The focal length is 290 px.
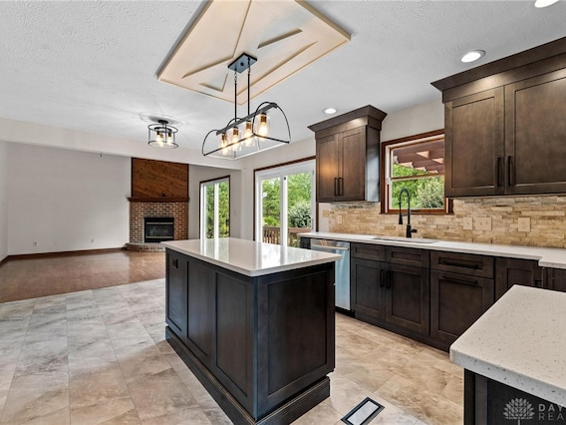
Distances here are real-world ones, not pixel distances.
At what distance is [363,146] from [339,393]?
267 cm

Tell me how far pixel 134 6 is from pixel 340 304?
331cm

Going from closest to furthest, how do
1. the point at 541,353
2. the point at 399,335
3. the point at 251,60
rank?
the point at 541,353 < the point at 251,60 < the point at 399,335

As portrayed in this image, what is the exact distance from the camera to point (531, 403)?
0.58 metres

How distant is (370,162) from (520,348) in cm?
313

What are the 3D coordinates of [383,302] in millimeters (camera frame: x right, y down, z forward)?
(1051, 940, 2974)

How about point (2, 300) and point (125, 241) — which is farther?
point (125, 241)

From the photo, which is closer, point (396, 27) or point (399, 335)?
point (396, 27)

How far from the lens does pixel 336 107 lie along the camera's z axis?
11.4 feet

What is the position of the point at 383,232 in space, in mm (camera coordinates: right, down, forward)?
(1297, 262, 3672)

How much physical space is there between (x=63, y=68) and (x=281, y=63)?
6.29 feet

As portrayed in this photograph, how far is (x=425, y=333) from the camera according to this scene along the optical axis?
8.62 feet

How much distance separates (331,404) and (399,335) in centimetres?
129

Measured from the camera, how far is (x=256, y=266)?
64.0 inches

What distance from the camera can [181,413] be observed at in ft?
6.05

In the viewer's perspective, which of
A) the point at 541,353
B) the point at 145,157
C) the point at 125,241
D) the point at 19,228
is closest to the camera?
the point at 541,353

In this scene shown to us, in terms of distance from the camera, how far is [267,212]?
601 cm

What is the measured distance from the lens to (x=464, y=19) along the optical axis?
185 cm

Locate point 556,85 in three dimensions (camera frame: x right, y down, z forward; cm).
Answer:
(206, -96, 208)

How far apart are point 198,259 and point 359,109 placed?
2598 mm

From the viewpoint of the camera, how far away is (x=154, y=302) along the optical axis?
4.04 meters

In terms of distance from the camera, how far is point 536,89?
218cm

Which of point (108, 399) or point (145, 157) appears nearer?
point (108, 399)
